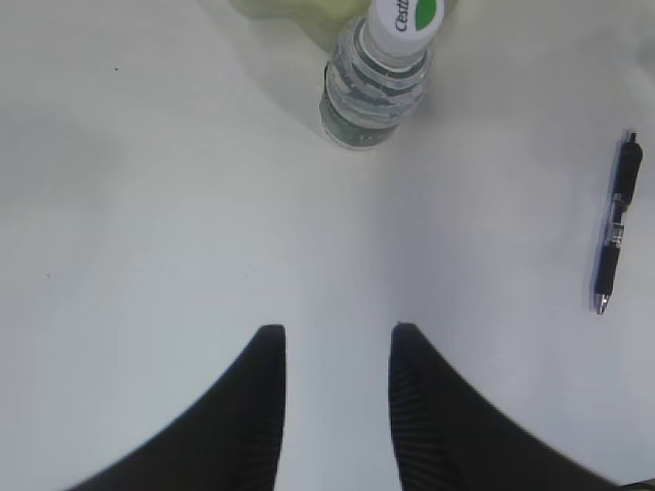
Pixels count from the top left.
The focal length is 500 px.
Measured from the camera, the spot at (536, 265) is 40.2 cm away.
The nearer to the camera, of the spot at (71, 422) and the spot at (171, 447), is the spot at (171, 447).
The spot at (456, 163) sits 40.2 cm from the camera.
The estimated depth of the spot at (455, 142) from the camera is 40.3 cm.
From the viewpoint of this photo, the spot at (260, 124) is 39.3 cm away.
